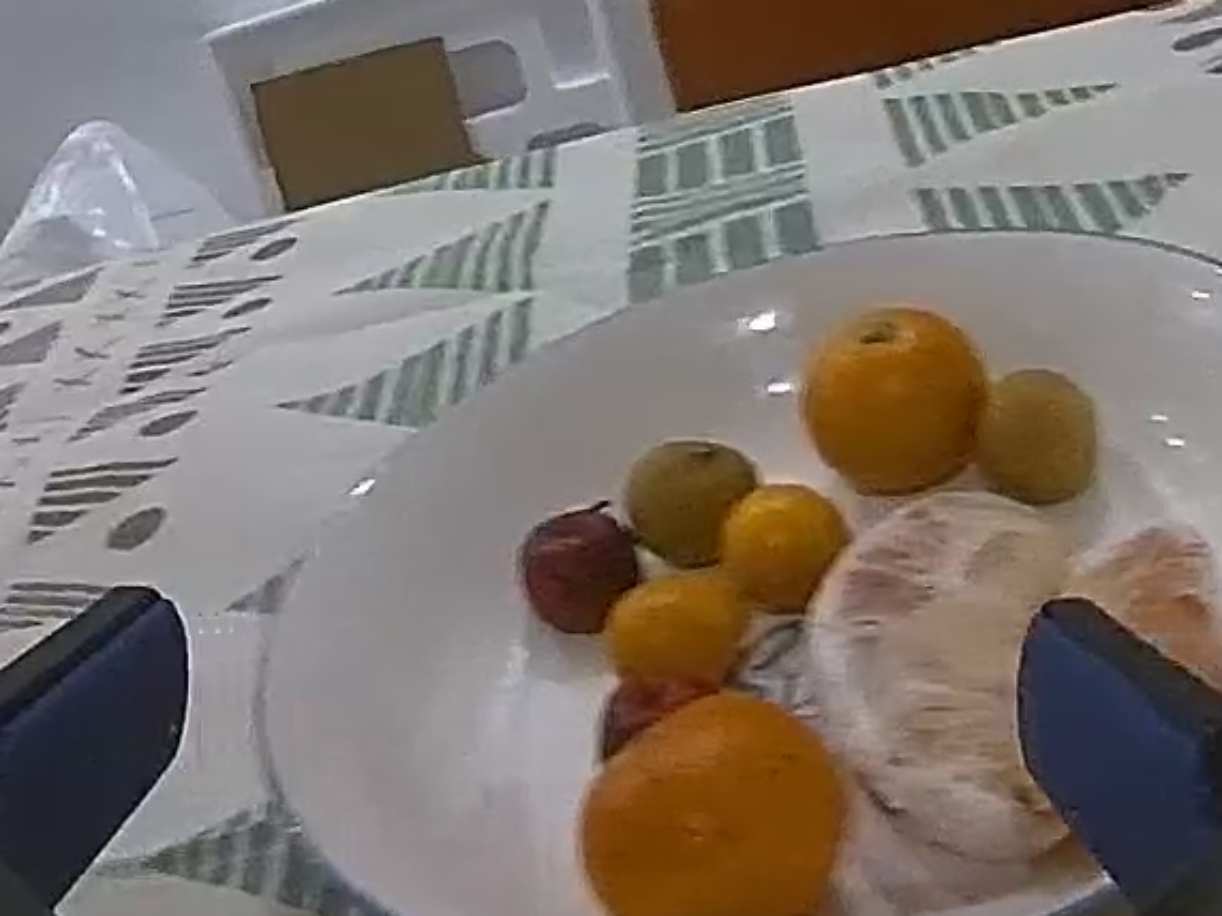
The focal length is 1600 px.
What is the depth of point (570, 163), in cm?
56.8
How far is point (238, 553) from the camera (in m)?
0.39
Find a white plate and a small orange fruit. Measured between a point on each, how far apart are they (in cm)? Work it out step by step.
White plate: pixel (422, 718), depth ~ 28.9 cm
Small orange fruit: pixel (683, 632), depth ~ 28.4 cm
Offset in the image plane ~ 5.2 cm
Depth offset = 28.9 - 28.4 = 0.5 cm
Straight-line distance = sqrt(offset in the image plane**2 + depth offset**2) = sqrt(5.2**2 + 0.5**2) = 5.2 cm
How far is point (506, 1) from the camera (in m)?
1.79
